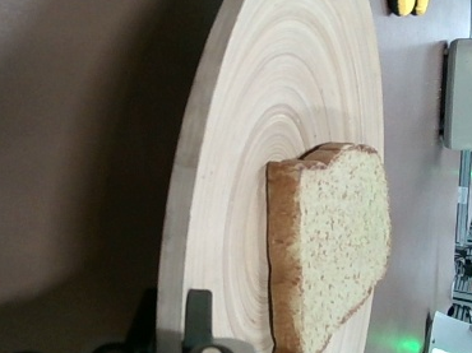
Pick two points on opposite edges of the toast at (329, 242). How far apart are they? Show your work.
Actual span ≈ 11.4 cm
Edge pixels: (327, 143), (331, 338)
Span in pixels = √((331 − 327)² + (338 − 143)²) = 195 px
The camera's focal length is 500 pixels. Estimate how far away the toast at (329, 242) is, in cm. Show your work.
Distance from the camera = focal length × actual span / span in pixels = 500 × 11.4 / 195 = 29.2 cm
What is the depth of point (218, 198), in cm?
20.0
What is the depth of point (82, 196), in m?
0.17
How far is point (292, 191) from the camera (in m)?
0.25
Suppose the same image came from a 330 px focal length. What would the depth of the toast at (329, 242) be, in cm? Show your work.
Distance from the camera = focal length × actual span / span in pixels = 330 × 11.4 / 195 = 19.3 cm
